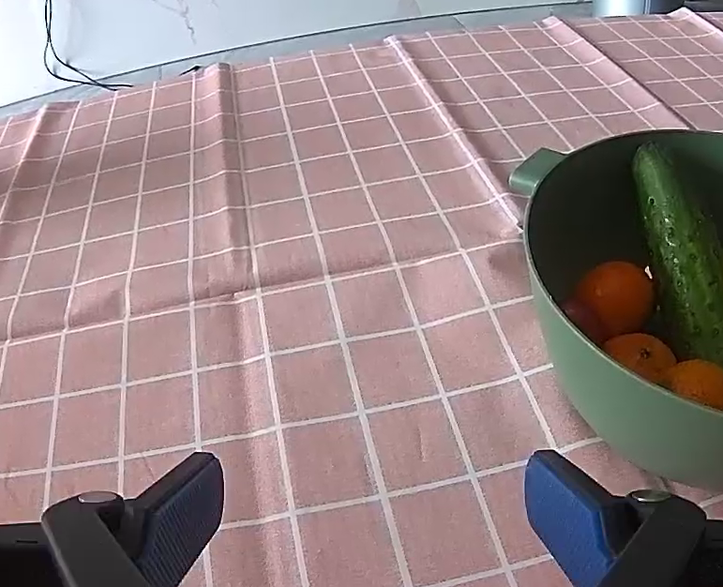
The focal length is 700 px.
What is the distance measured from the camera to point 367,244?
0.409 m

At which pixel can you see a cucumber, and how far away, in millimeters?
(689, 263), 292 millimeters

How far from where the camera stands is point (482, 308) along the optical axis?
360mm

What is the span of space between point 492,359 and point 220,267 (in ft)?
0.546

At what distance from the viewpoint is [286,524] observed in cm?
27.8

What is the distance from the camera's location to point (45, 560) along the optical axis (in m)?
0.087

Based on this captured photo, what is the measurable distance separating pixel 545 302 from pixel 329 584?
136mm

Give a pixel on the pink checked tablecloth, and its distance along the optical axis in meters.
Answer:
(183, 273), 0.402 meters

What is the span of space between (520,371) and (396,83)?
330mm

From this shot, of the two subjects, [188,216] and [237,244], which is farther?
[188,216]

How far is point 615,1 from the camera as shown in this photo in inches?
62.03

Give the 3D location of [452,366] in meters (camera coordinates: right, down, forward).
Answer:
(0.044, 0.035, 0.336)

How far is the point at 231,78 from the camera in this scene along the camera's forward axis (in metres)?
0.611

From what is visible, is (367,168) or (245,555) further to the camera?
(367,168)

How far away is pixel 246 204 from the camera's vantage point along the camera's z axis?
45.6 centimetres

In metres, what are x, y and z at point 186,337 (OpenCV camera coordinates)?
(-0.093, 0.023, 0.365)

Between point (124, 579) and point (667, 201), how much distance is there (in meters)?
0.298

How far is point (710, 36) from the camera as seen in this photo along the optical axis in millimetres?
632

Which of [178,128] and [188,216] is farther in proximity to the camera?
[178,128]
